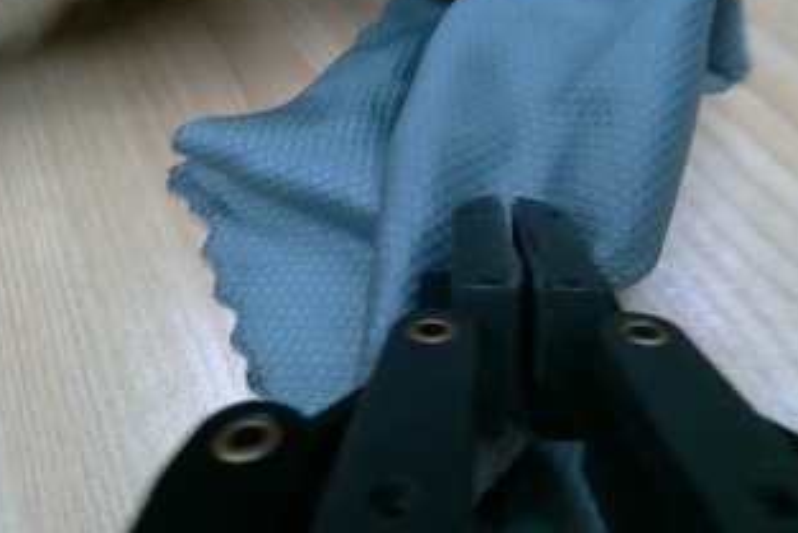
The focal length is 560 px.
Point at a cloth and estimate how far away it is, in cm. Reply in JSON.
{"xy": [518, 93], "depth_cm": 13.5}
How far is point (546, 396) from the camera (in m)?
0.08
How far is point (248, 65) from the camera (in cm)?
18.4
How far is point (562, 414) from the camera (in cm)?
7.9
